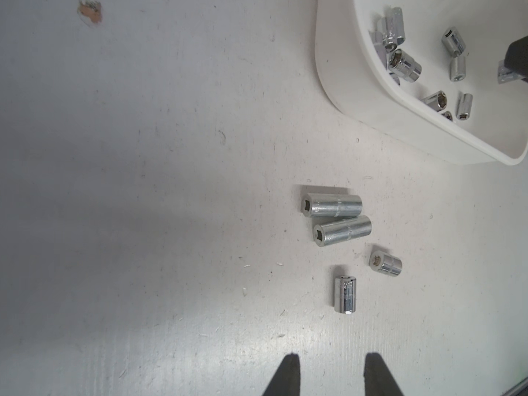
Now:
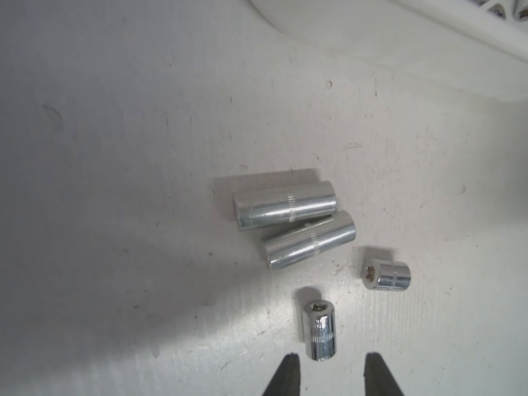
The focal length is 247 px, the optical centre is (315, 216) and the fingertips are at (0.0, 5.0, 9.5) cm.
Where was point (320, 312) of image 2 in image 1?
[347, 279]
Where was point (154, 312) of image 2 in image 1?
[249, 264]
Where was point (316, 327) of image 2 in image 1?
[345, 287]
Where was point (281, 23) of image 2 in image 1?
[339, 104]
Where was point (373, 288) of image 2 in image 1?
[377, 270]
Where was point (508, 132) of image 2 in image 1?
[457, 184]
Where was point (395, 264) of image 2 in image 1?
[392, 257]
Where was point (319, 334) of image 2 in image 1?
[347, 293]
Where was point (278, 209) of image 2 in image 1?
[331, 206]
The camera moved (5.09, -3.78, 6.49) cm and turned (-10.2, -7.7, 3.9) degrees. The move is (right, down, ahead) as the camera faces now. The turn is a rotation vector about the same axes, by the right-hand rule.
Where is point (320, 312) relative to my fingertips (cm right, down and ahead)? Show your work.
Match in image 1: (347, 279)
Lens distortion: small
Corrected for the turn = (347, 279) rotated by (10.2, 7.7, -3.9) degrees = (383, 231)
Disparity in y = 231 − 312 = -81 px
Pixels from centre = 231 − 216 = 15 px
Depth = (focal length × move down − pixels from centre × move ahead) ÷ disparity = (247 × (-3.78) − 15 × 6.49) ÷ (-81) = (-933.66 − 97.35) ÷ (-81) = -1031.01 ÷ (-81) = 12.7 cm
Right of the camera ≈ 0.2 cm
Down from the camera ≈ 4.6 cm
From the fingertips = (right, down, depth) − fingertips = (0.2, 4.6, 12.7) − (0.0, 5.0, 9.5) = (0.2, -0.4, 3.2) cm
Is that point where the fingertips would close? no
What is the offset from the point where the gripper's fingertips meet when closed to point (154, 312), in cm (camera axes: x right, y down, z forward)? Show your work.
Match in image 1: (249, 264)
Lens distortion: small
Corrected for the turn = (249, 264) rotated by (10.2, 7.7, -3.9) degrees = (286, 222)
Disparity in x = 286 − 154 = 132 px
Pixels from centre = 286 − 315 = -29 px
Depth = (focal length × move right − pixels from centre × move ahead) ÷ disparity = (247 × 5.09 − (-29) × 6.49) ÷ 132 = (1257.23 − (-188.21)) ÷ 132 = 1445.44 ÷ 132 = 11.0 cm
Right of the camera ≈ -7.2 cm
Down from the camera ≈ 4.0 cm
From the fingertips = (right, down, depth) − fingertips = (-7.2, 4.0, 11.0) − (0.0, 5.0, 9.5) = (-7.2, -1.0, 1.5) cm
Is that point where the fingertips would close? no
